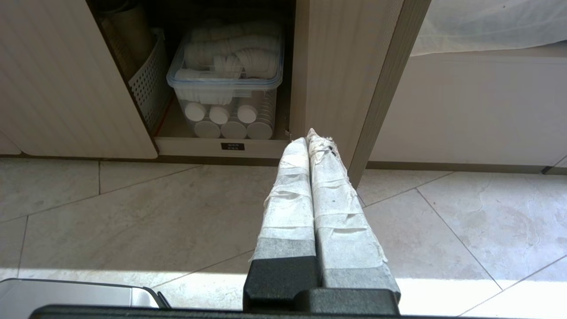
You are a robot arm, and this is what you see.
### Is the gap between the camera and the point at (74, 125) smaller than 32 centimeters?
no

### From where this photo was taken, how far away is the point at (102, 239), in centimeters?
77.1 centimeters

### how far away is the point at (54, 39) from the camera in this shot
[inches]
23.1 inches

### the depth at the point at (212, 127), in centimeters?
86.8 centimeters

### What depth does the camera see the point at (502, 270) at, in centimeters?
75.4 centimeters

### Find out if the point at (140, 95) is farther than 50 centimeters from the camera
yes

